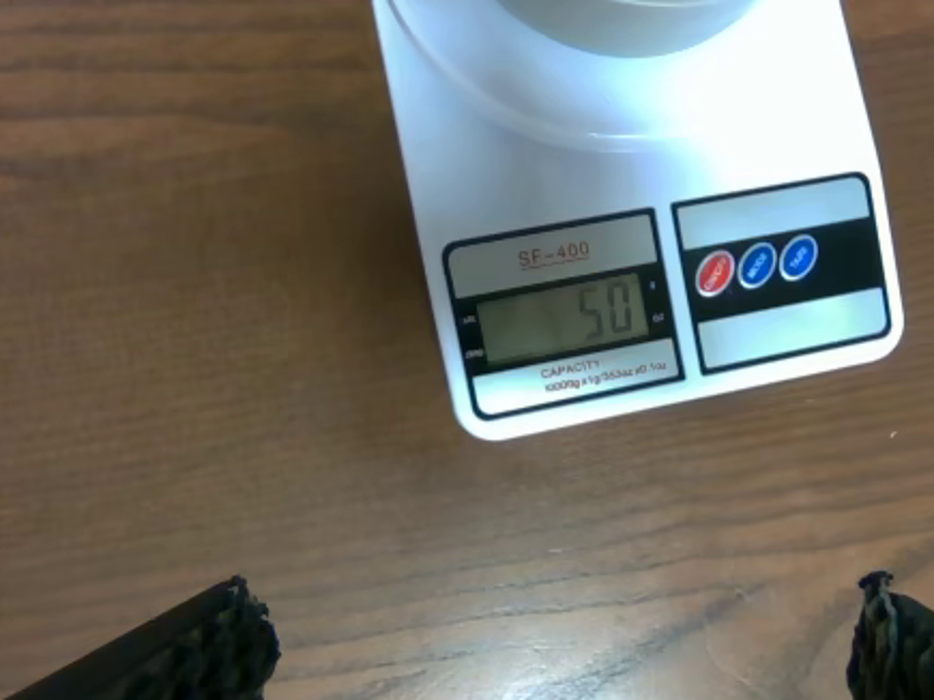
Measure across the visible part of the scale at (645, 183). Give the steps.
Real size ≈ 15.0 cm
Edge pixels: (418, 224), (871, 135)
Apparent size = √((871 − 418)² + (224 − 135)²) = 462 px
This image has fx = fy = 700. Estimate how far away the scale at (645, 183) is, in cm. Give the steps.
Distance from the camera = focal length × real size / apparent size = 700 × 15.0 / 462 = 22.7 cm
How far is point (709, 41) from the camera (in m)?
0.205
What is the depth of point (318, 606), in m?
0.219
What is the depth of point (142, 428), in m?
0.217
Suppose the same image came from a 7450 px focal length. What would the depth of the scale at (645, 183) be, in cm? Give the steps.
Distance from the camera = focal length × real size / apparent size = 7450 × 15.0 / 462 = 241.9 cm
